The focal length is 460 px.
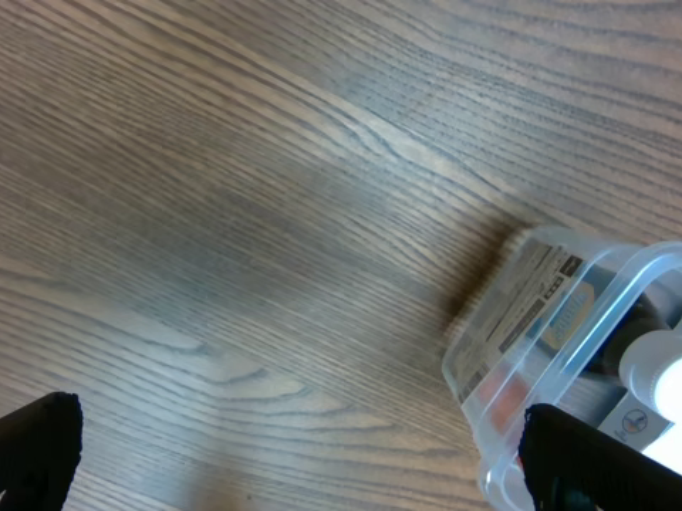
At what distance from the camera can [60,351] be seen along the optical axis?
0.858ft

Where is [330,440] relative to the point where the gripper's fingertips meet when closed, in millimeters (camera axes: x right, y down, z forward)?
(2, 86, 204)

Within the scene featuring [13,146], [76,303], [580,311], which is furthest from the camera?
[76,303]

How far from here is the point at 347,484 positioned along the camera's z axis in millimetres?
310

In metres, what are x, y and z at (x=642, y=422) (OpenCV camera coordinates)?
(0.172, 0.096, 0.277)

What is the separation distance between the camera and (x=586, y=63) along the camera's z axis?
255 millimetres

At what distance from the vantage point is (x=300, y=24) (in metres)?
0.232

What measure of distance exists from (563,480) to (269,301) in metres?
0.202

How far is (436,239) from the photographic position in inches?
10.68

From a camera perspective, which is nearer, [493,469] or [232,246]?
[493,469]

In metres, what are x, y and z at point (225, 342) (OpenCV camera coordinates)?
(-0.070, 0.053, 0.272)

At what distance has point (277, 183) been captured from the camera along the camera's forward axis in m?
0.252

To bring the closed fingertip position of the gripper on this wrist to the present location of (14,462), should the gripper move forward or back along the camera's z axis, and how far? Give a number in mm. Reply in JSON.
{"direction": "back", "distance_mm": 25}

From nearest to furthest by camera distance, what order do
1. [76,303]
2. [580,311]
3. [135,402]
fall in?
[580,311] → [76,303] → [135,402]

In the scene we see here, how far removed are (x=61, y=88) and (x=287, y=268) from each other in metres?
0.152

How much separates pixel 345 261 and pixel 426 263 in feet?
0.156

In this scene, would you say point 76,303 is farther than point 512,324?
Yes

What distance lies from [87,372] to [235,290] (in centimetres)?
10.6

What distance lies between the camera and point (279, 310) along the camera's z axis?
27.1 cm

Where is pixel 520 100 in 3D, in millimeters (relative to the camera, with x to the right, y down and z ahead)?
(96, -84, 256)

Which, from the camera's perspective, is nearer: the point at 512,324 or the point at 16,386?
the point at 512,324

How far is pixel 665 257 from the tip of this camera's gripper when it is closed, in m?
0.160

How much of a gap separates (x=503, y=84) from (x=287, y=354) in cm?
19.4

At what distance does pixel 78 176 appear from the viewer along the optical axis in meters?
0.237

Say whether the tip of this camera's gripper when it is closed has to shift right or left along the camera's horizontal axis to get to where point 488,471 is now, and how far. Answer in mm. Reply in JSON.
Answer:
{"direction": "right", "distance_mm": 74}

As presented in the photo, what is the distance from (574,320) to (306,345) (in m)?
0.145

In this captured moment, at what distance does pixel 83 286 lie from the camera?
9.96 inches
